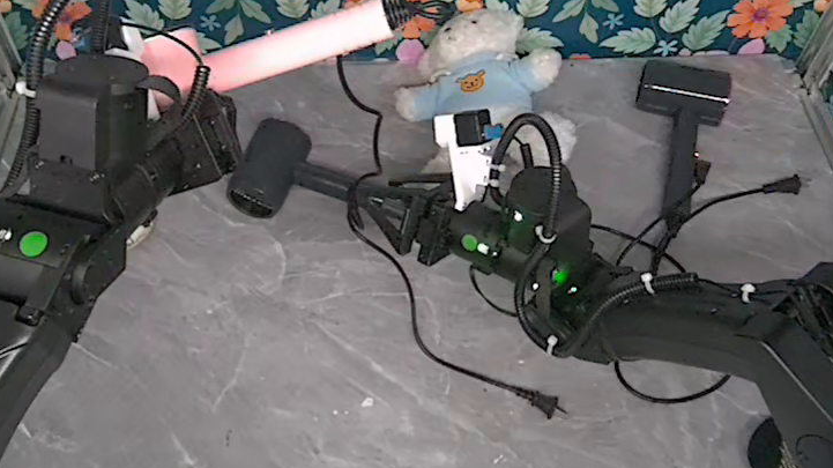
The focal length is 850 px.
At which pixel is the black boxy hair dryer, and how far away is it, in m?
(694, 94), 1.122 m
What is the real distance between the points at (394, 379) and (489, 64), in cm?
42.8
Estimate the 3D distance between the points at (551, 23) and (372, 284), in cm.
47.2
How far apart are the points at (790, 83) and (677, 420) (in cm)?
57.7
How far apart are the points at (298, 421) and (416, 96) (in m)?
0.441
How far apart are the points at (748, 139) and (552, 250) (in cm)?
57.3
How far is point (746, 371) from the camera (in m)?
0.527
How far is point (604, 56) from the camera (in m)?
1.249
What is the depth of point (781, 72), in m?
1.231
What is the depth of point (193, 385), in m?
0.925
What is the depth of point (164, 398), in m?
0.924
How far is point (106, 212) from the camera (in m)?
0.539
